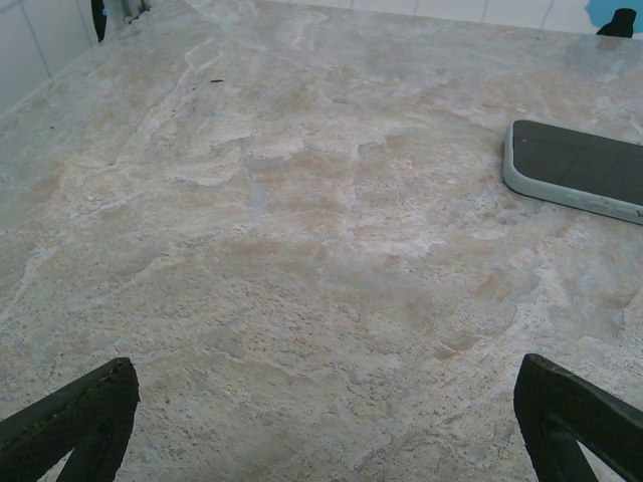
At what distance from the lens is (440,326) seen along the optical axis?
0.530 ft

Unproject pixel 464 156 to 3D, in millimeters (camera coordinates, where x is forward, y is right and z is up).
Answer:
(250, 92, 55)

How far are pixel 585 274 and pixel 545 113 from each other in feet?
0.543

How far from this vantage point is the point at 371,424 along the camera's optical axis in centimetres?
13.3

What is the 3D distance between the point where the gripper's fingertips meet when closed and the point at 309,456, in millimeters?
47

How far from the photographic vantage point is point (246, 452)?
0.410 ft

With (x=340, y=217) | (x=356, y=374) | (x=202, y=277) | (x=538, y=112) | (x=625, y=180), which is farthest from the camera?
(x=538, y=112)

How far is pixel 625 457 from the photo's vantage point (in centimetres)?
6.2

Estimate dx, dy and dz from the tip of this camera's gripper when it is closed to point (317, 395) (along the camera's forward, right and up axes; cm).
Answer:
(4.4, -0.2, -2.1)

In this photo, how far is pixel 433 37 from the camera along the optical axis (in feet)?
1.316

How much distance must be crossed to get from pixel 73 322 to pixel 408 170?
18.7 cm

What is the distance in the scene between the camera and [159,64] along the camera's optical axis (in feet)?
1.049

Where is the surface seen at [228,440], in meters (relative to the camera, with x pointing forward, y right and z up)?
(0.127, -0.030, -0.064)

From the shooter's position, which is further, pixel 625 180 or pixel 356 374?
pixel 625 180

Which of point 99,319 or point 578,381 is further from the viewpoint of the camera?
point 99,319

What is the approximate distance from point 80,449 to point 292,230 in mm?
129

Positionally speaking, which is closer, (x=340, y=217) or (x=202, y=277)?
(x=202, y=277)

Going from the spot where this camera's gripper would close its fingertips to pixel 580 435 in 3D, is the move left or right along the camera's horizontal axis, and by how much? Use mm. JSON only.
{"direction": "right", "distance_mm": 46}

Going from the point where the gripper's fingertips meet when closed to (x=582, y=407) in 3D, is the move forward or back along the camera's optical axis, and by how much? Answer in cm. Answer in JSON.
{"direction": "back", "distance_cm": 2.5}

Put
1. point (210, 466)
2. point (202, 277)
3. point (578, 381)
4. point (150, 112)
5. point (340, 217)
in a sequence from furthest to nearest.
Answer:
point (150, 112) → point (340, 217) → point (202, 277) → point (210, 466) → point (578, 381)

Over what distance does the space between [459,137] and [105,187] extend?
0.727 feet

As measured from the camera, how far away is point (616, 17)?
0.442 m

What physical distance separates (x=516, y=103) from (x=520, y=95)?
17 mm

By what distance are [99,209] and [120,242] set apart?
2.9 cm

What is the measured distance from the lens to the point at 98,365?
0.467ft

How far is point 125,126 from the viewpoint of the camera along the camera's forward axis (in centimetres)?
25.3

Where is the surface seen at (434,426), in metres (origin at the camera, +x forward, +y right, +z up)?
(0.134, 0.039, -0.063)
